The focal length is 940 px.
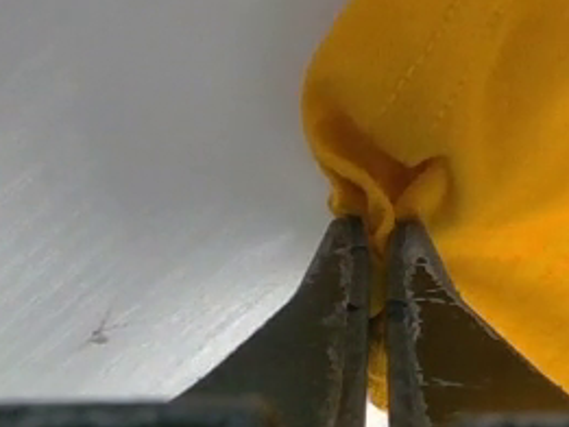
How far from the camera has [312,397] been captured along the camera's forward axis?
82 millimetres

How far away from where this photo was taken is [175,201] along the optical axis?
0.153 m

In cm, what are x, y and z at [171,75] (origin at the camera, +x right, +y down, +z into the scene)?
(-1.7, -2.1, 14.5)

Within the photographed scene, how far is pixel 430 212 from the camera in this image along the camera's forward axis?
5.83 inches

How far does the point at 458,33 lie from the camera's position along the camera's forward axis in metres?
0.139

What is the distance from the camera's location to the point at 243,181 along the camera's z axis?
15.2cm

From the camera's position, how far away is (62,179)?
0.151m

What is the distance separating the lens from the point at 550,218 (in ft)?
0.491

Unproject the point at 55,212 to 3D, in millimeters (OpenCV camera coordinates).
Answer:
(-35, -1, 153)

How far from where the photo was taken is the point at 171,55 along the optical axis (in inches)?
5.68

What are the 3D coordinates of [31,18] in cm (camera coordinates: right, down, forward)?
(-3.7, -2.9, 14.1)

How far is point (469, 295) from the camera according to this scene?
156 millimetres
